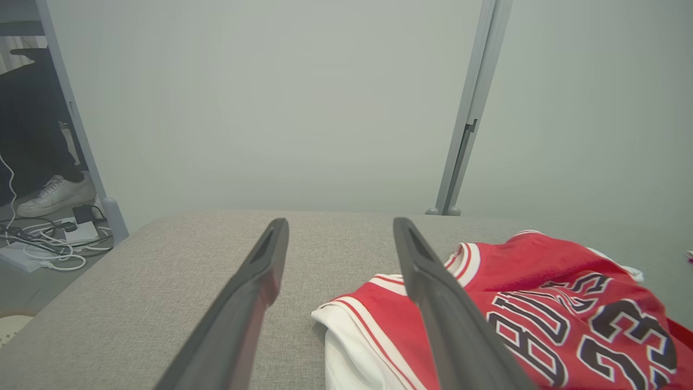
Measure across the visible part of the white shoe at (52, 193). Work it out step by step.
Actual span ≈ 14.0 cm
Opposite edges: (49, 180), (58, 210)
Span in pixels = sqrt((58 - 49)^2 + (210 - 180)^2) = 31 px
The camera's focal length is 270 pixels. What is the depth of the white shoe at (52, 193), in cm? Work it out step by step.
Depth = focal length * actual span / span in pixels = 270 * 14.0 / 31 = 121.9 cm
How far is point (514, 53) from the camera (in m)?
0.625
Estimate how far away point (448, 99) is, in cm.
66.6
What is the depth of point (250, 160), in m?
0.720
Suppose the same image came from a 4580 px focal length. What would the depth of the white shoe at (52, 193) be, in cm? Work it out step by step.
Depth = focal length * actual span / span in pixels = 4580 * 14.0 / 31 = 2068.4 cm
